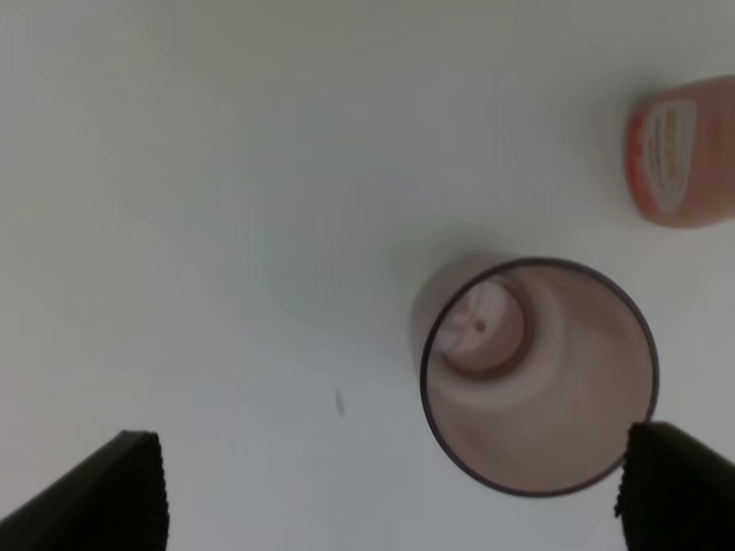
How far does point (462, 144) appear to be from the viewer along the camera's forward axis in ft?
0.98

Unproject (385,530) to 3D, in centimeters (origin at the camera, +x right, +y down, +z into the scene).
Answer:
(0.8, 11.4, 30.7)

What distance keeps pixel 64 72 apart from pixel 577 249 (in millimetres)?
229

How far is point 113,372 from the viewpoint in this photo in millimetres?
301

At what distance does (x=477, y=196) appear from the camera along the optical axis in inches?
11.84

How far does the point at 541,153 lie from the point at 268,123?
11.7 centimetres

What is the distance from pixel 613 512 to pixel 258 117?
229 mm

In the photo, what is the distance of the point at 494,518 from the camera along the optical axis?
30.8 cm

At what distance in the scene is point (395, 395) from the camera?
0.30m

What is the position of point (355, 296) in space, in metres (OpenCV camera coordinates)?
(-0.005, 0.011, 0.302)

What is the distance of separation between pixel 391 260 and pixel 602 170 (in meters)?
0.10

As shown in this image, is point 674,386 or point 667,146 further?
point 674,386

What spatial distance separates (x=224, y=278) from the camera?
0.985ft

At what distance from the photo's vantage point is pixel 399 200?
0.30 meters

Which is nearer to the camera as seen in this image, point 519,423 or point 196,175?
point 519,423

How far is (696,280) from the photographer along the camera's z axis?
1.000 feet

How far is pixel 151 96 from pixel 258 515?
0.18 metres

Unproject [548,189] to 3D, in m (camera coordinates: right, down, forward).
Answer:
(0.078, -0.035, 0.301)

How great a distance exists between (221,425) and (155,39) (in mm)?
166

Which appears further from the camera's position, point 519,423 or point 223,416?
point 223,416

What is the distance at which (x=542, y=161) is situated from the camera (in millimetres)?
300
